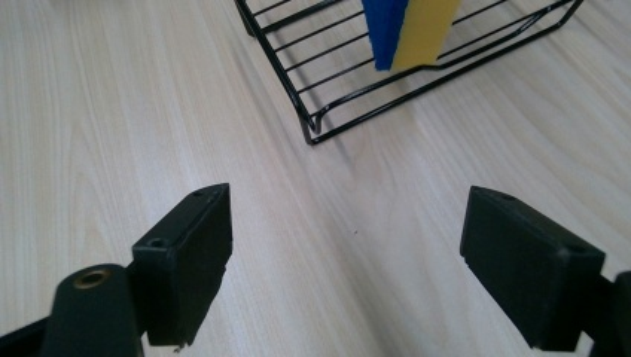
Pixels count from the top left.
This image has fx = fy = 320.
How far back from the lens is the surface at (206, 256)?
a. 1.9 inches
b. 3.1 inches
-> b.
How far back from the lens is the surface at (552, 100)?
a. 13.4 inches
b. 8.2 inches
-> b.
How far back from the lens is the surface at (499, 30)?
a. 9.1 inches
b. 12.8 inches
c. 6.4 inches
-> a.
